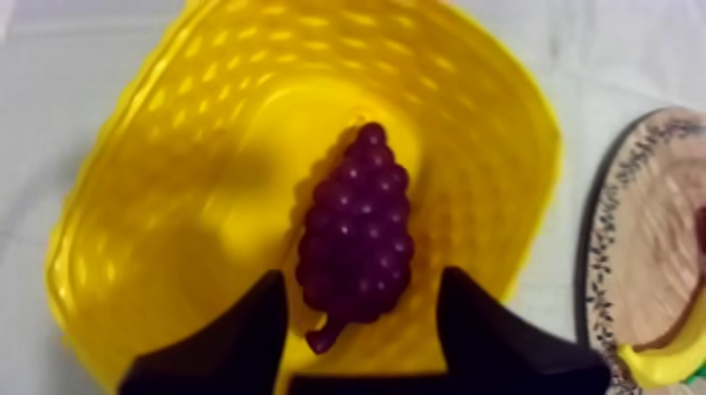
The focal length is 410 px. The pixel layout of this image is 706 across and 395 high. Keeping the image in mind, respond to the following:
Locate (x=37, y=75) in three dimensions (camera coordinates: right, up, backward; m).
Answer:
(-0.276, 0.110, -0.263)

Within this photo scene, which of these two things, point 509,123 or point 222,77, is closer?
point 509,123

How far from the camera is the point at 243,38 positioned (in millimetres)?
214

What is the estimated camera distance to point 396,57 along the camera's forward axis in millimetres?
232

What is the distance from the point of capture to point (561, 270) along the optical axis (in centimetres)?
28.2

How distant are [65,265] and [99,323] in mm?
32

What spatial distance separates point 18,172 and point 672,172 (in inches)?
23.07

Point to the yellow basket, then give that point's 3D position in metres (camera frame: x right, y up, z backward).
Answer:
(505,127), at (0.082, 0.039, -0.205)

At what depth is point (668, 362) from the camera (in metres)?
0.241

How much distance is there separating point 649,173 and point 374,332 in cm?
27.8

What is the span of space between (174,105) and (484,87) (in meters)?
0.165

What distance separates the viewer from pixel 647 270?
0.286 meters

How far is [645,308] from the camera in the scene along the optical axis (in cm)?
28.2

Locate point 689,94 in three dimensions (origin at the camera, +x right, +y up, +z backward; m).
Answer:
(0.368, 0.117, -0.319)

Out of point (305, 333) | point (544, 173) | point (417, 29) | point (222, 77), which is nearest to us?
point (544, 173)

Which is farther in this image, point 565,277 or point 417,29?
point 565,277

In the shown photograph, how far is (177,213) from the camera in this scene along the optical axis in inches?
9.50

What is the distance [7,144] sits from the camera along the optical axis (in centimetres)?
25.4
